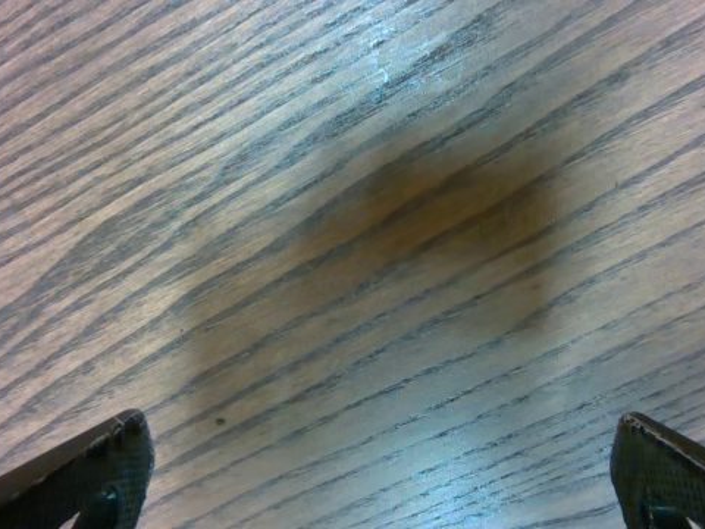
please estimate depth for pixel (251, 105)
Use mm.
119 millimetres.
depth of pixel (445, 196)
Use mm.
117 millimetres.
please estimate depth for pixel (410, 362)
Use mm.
128 millimetres.
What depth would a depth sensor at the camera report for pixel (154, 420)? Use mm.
142 millimetres.
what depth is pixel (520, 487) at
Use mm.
132 millimetres.
